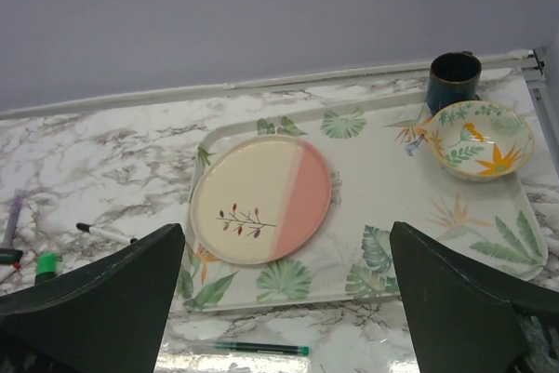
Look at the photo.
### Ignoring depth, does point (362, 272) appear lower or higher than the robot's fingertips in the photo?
Lower

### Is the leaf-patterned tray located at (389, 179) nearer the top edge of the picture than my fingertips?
Yes

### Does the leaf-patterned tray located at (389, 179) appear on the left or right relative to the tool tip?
Right

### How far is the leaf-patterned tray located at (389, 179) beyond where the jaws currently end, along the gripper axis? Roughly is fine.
25cm

